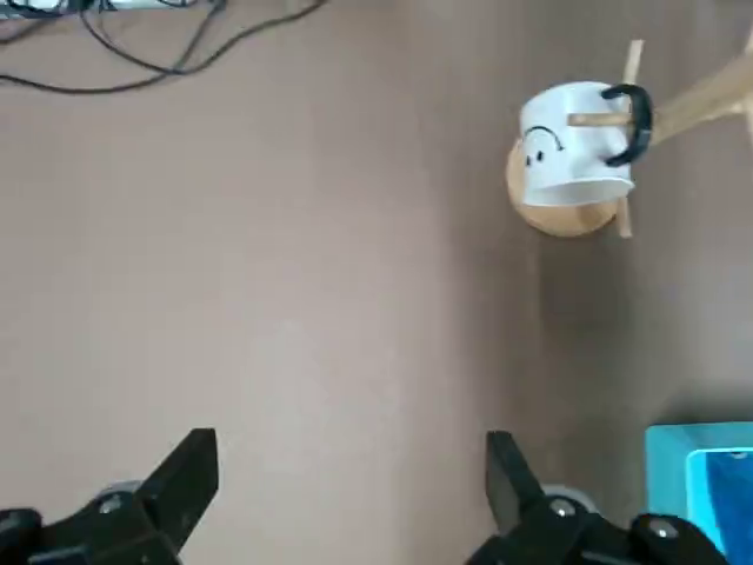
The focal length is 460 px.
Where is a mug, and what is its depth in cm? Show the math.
Location: (577, 164)
Endpoints: (522, 146), (648, 140)
Span in the image = sqrt((648 - 522)^2 + (146 - 140)^2) = 126 px
Real span: about 10.2 cm
Distance = focal length * real span / span in the image = 460 * 10.2 / 126 = 37.2 cm
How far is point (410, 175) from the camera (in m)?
0.586
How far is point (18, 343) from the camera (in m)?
0.613
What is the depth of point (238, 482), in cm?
60.9
